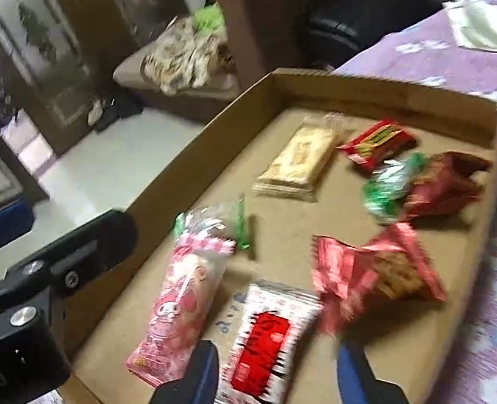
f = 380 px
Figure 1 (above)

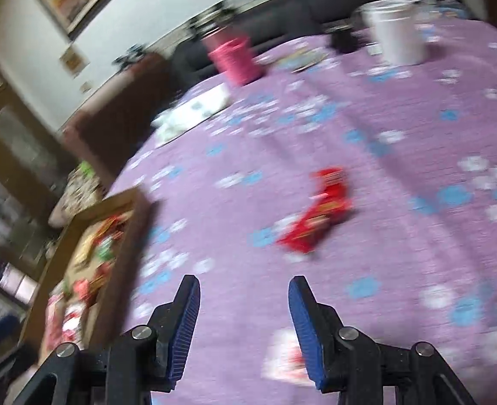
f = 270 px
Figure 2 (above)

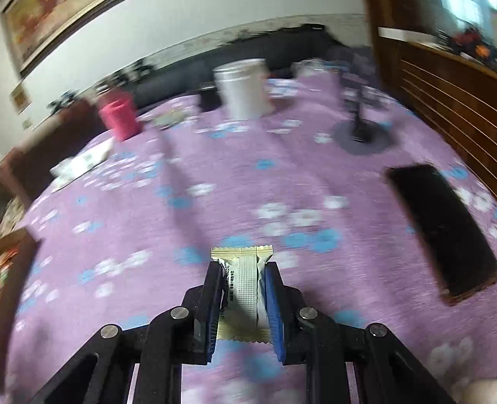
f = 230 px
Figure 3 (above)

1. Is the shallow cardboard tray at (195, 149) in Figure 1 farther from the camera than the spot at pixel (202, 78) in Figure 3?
nope
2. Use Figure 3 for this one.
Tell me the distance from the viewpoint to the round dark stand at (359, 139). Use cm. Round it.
28 centimetres
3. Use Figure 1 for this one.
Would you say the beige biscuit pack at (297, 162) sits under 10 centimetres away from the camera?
nope
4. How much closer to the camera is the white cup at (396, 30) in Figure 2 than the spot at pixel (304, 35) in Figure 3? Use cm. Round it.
87 centimetres
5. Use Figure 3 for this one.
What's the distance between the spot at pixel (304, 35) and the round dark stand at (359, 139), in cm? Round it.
132 centimetres
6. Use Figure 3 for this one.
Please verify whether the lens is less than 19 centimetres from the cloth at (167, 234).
nope
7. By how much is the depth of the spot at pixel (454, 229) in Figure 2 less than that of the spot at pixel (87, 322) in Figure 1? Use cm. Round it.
7 centimetres
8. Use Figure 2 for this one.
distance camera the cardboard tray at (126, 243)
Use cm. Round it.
32 centimetres
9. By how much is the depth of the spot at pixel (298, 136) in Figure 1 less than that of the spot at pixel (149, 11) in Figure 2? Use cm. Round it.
116 centimetres
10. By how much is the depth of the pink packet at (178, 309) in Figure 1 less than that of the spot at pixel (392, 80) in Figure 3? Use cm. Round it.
84 centimetres
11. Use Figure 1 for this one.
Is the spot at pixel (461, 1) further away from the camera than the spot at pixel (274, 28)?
nope
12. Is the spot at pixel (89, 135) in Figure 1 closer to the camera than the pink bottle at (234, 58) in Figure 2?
nope
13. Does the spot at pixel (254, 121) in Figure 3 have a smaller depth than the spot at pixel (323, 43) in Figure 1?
yep
